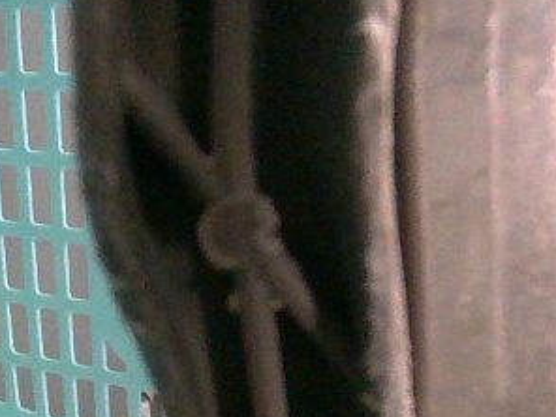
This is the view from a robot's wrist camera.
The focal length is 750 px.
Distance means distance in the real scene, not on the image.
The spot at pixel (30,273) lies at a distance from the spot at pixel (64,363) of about 38 millimetres.
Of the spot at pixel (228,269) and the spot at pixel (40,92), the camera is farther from the spot at pixel (40,92).
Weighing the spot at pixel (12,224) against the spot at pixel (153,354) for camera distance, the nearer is the spot at pixel (153,354).
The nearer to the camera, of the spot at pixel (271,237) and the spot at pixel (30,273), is the spot at pixel (271,237).
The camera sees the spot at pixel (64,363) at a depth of 288 millimetres.
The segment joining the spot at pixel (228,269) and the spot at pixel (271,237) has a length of 5 millimetres.
